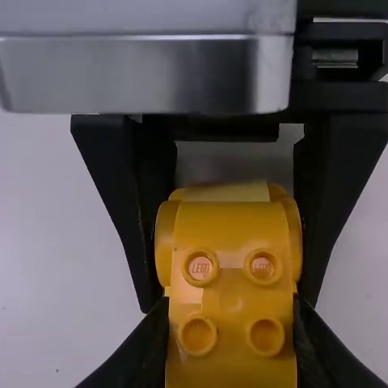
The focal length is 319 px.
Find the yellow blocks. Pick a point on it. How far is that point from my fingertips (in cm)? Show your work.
Where the fingertips would meet: at (230, 314), depth ≈ 9.5 cm
Yellow blocks: at (231, 283), depth ≈ 8.5 cm
Ahead = object depth - fingertip depth = 8.5 - 9.5 = -1.0 cm
Right of the fingertips ≈ 0.0 cm
Down from the fingertips ≈ -1.2 cm
Total distance = sqrt(ahead^2 + right^2 + down^2) = sqrt((-1.0)^2 + 0.0^2 + (-1.2)^2) = 1.6 cm
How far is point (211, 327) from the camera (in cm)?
7.9
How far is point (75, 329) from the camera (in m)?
0.135
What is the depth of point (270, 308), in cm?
8.3
